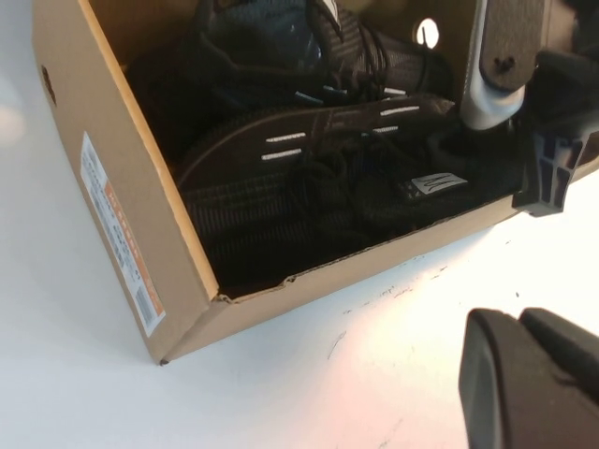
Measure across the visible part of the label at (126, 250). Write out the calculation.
Real size: about 10.8 cm
Edges: (83, 145), (157, 326)
Apparent size = sqrt((157 - 83)^2 + (326 - 145)^2) = 196 px
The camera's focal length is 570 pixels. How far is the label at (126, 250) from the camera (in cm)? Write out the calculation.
Distance from the camera = focal length * real size / apparent size = 570 * 10.8 / 196 = 31.4 cm
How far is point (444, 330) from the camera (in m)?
0.434
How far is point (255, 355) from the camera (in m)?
0.366
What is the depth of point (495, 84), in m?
0.258
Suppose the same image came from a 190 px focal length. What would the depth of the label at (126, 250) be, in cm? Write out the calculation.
Distance from the camera = focal length * real size / apparent size = 190 * 10.8 / 196 = 10.5 cm
